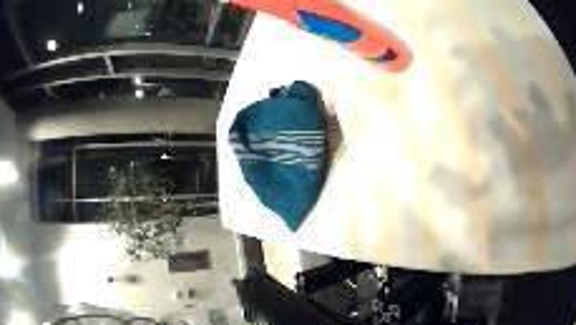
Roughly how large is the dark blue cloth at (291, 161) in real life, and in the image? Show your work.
Actual span ~ 22.8 cm
Edges: (268, 100), (309, 208)
Span in the image = sqrt((309 - 268)**2 + (208 - 100)**2) = 116 px
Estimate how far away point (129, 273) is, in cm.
224.8
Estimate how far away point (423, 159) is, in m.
0.187
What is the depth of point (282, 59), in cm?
50.3
